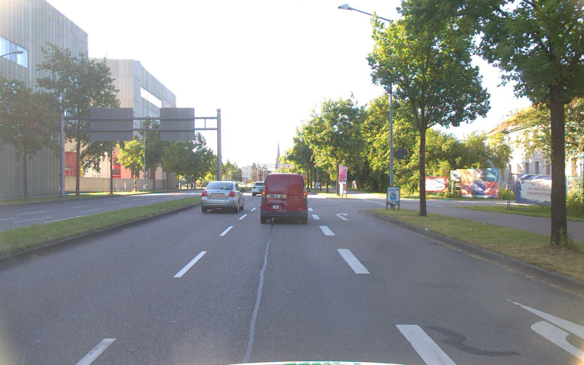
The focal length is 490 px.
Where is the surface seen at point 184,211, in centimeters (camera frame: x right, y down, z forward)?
(-552, 148, 2419)

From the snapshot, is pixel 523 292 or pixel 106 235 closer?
pixel 523 292

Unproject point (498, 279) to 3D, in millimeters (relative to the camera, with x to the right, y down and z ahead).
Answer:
(3307, 1557, 8028)

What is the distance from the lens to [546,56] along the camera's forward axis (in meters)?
10.3

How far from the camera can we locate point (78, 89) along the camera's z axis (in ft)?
164

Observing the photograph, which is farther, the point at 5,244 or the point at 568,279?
the point at 5,244

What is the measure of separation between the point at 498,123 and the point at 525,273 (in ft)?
58.4

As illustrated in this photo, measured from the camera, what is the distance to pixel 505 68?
38.3 feet

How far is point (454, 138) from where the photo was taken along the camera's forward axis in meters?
55.1

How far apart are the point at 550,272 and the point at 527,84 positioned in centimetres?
403

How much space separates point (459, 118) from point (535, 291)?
13.0 meters

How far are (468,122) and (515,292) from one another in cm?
1335

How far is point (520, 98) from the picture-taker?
1083 cm

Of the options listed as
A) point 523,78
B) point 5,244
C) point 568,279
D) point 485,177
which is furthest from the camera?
point 485,177

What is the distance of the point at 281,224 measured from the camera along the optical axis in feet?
58.4

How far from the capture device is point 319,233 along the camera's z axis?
14672mm

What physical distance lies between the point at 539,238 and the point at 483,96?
7.88 metres

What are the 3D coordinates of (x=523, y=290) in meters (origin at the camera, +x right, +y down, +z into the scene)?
(3.29, 1.54, 7.16)

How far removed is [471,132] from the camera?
173 feet

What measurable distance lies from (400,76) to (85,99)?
36.3 meters

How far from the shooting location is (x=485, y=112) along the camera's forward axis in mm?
19519

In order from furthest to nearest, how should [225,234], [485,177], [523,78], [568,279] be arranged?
1. [485,177]
2. [225,234]
3. [523,78]
4. [568,279]
